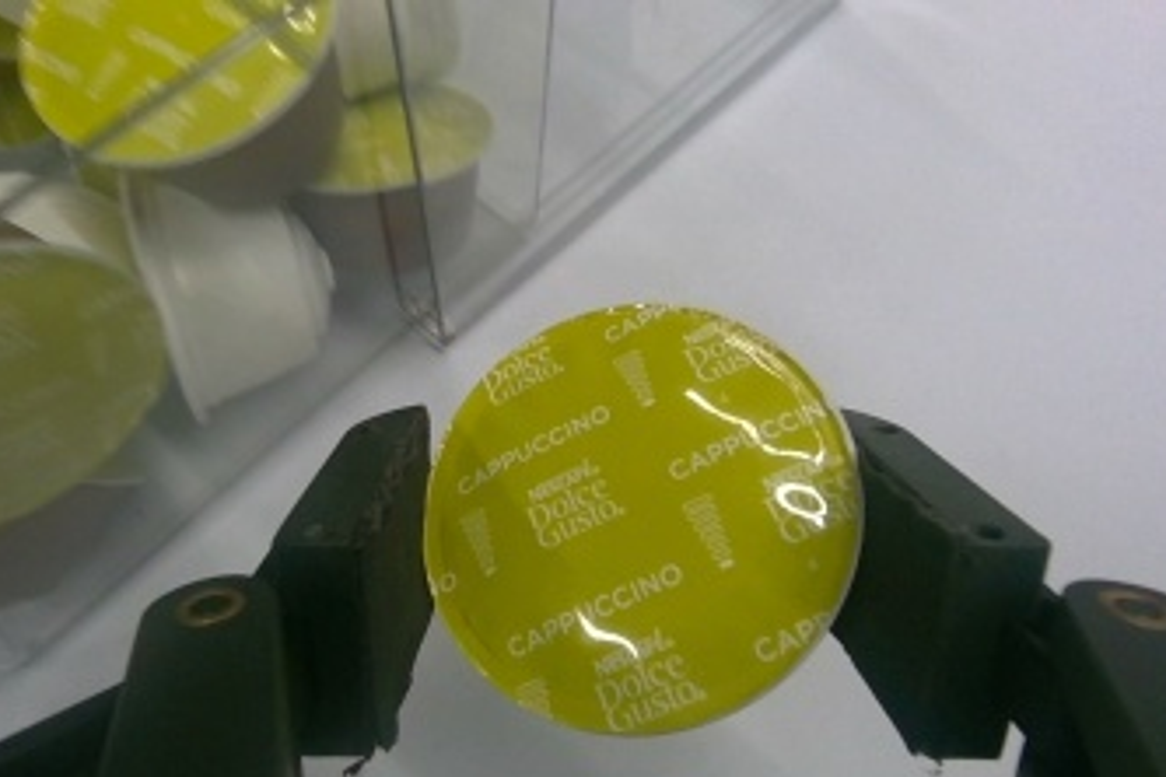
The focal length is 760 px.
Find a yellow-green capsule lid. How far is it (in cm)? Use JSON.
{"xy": [642, 523], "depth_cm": 7.4}
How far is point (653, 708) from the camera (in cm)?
6.8
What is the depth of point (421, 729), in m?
0.16
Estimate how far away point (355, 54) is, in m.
0.14
